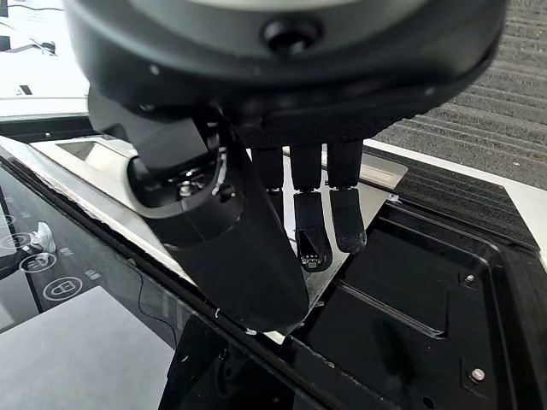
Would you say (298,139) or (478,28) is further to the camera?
(298,139)

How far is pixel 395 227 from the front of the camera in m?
0.249

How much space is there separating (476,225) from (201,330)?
0.283m

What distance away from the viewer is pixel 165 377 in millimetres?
126

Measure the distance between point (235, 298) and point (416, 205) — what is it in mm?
268

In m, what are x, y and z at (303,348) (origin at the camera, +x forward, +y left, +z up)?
(0.132, -0.015, -0.070)

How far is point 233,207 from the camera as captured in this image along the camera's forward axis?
0.219ft

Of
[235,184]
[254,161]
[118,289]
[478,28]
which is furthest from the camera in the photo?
[118,289]

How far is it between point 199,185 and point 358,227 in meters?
0.098

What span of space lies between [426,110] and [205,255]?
0.067 metres

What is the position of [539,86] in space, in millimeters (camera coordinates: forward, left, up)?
(431, -451, 214)

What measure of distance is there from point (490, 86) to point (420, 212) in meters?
0.380

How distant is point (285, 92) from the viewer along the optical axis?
5.4 cm

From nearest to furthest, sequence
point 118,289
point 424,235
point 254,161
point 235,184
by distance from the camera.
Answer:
point 235,184, point 254,161, point 118,289, point 424,235

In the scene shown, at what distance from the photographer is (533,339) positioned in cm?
14.6

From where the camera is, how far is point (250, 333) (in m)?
0.131

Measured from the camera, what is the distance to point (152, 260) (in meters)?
0.163

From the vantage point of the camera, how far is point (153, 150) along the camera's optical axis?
0.202 feet

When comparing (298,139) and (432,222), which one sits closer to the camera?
(298,139)

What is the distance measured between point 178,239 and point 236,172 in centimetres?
2.3

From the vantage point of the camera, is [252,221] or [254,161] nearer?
[252,221]

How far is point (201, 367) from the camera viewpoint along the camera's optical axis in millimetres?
126

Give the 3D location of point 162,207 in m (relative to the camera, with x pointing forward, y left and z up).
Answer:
(0.061, 0.026, 0.001)
